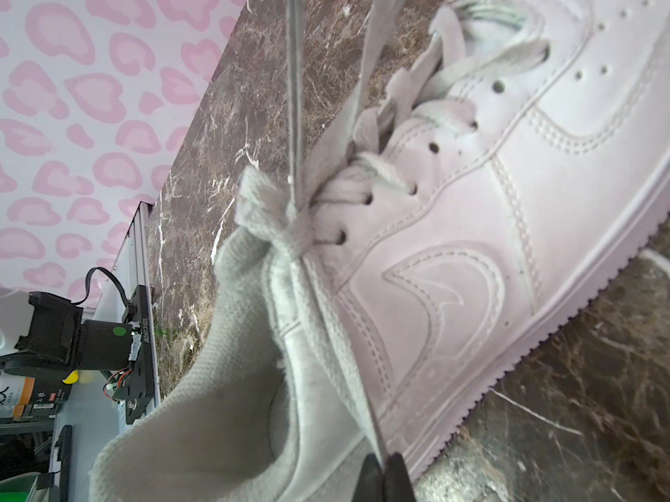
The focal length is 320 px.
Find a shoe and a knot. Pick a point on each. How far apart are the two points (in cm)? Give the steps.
Shoe: at (468, 204), depth ≈ 9.9 cm
Knot: at (260, 216), depth ≈ 8.3 cm
Offset in the image plane ≈ 5.8 cm
Depth offset = 9.9 - 8.3 = 1.6 cm
Straight-line distance = √(offset in the image plane² + depth offset²) = √(5.8² + 1.6²) = 6.0 cm
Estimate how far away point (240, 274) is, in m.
0.101
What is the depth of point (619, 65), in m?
0.093
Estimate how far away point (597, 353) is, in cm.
12.5
